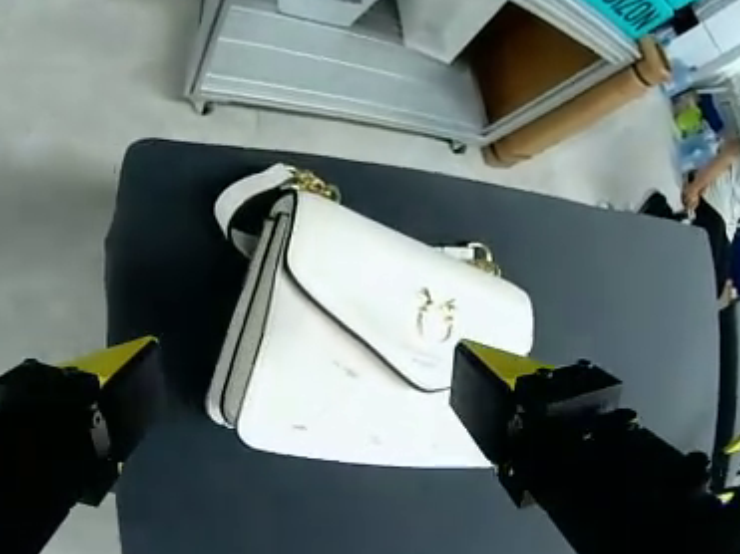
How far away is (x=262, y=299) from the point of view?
7.65 inches

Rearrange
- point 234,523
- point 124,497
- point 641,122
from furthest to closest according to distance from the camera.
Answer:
point 641,122 → point 234,523 → point 124,497

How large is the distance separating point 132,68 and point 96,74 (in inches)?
4.14

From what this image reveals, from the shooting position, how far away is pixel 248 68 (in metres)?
0.952

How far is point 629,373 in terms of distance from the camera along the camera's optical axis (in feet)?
1.569

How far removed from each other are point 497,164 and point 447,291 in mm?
1341

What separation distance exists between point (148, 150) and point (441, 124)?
1.175m

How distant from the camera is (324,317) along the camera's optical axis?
202 mm

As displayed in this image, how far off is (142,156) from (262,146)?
0.903 m

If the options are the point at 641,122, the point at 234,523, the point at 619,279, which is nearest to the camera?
the point at 234,523

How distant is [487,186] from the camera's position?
14.67 inches

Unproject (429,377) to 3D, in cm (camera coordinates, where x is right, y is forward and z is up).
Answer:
(3.4, 23.0, -5.6)

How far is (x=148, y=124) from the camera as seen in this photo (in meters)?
0.925

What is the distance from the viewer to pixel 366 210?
0.301 m

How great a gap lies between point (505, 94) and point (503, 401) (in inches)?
56.03

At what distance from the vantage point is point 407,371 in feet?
0.731

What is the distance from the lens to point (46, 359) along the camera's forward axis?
29.57 inches

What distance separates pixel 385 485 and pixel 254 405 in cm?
15.5

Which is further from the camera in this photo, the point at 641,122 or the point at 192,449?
the point at 641,122

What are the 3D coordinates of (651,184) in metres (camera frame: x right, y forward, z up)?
(2.056, 2.507, 0.544)

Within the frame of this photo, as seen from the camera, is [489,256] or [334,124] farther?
[334,124]

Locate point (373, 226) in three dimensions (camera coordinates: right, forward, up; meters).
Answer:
(0.002, 0.231, 0.028)

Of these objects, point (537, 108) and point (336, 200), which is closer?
point (336, 200)
